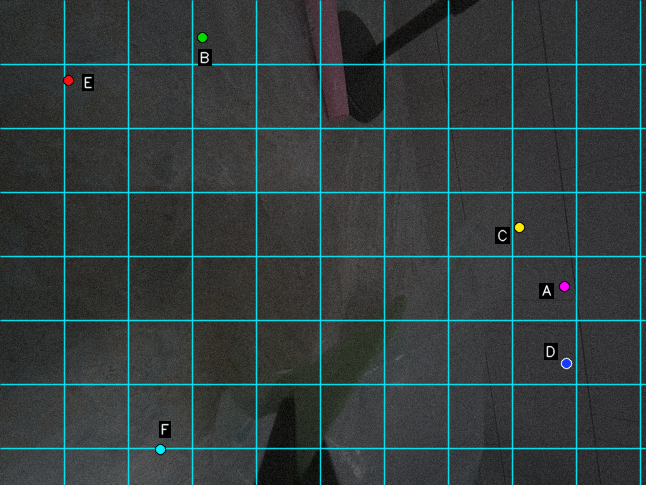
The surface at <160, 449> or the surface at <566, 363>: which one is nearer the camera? surface at <160, 449>
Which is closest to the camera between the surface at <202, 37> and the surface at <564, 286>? surface at <202, 37>
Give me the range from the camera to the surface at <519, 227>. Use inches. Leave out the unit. 17.6
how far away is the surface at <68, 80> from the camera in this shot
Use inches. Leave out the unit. 5.2
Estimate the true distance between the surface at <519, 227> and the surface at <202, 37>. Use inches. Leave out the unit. 18.8
